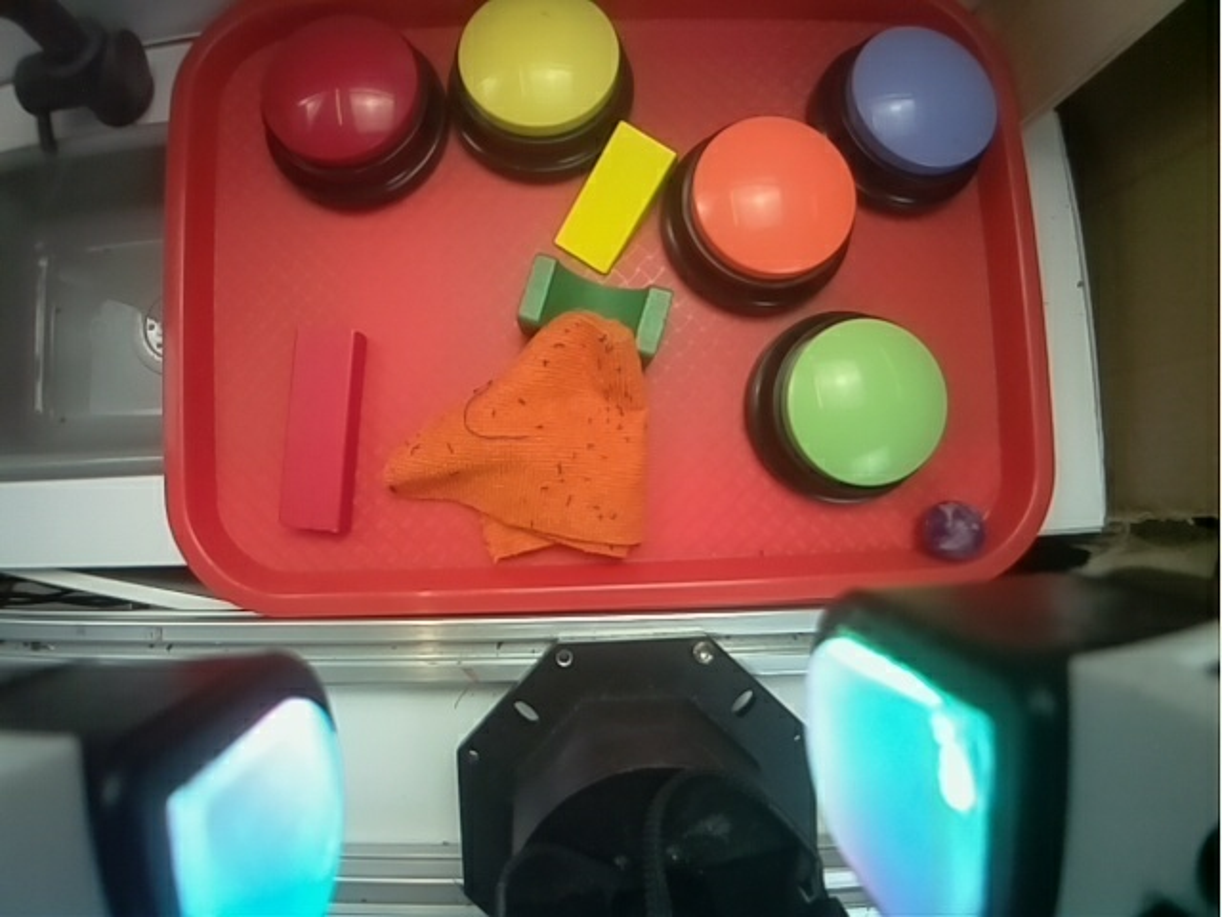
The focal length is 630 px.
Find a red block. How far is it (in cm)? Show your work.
Pixel: (321, 426)
Opposite edges: (313, 531), (331, 329)
Span in pixels = sqrt((331 - 313)^2 + (531 - 329)^2) = 203 px
Actual span ≈ 9.0 cm
Depth = focal length * actual span / span in pixels = 630 * 9.0 / 203 = 27.9 cm
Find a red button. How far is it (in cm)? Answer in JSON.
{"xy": [346, 94], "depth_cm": 26.0}
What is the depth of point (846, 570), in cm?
28.3
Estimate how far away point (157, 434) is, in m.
0.30
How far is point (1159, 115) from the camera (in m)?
0.27
